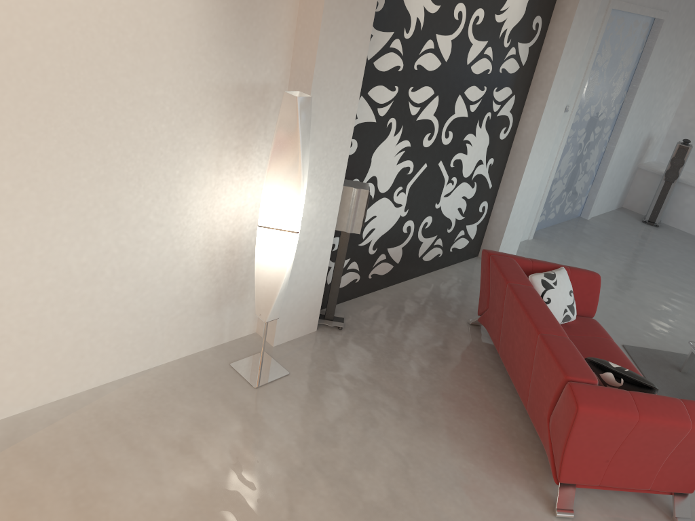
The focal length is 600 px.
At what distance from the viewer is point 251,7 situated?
3.11 meters

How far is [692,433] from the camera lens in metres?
3.10

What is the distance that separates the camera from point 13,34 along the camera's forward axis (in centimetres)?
242

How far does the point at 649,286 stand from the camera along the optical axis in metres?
6.24

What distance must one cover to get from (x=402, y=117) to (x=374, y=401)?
201cm

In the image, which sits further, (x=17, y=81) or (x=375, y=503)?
(x=375, y=503)

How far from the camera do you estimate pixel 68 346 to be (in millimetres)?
3233

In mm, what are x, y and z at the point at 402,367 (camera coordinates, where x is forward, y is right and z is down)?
(4190, 380, 744)

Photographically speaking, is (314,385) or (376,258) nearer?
(314,385)

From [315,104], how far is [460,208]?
2.42m

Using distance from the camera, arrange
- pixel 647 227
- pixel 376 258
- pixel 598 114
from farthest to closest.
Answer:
pixel 647 227 > pixel 598 114 > pixel 376 258

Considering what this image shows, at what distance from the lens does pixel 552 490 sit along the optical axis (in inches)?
134

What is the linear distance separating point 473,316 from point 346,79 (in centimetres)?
238

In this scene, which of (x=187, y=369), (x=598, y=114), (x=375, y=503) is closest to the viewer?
(x=375, y=503)

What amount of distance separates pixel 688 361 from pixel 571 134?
114 inches

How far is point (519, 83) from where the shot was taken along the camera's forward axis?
5247mm

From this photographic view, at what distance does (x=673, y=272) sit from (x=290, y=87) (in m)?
5.24

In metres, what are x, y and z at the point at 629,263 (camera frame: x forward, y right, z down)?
(6.72, 3.15, 0.03)

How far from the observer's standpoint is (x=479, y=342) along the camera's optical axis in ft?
15.3

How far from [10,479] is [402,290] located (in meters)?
3.23

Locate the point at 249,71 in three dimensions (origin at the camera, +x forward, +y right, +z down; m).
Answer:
(3.27, -0.53, -1.03)

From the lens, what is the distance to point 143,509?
2813mm

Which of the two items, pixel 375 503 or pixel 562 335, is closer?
pixel 375 503
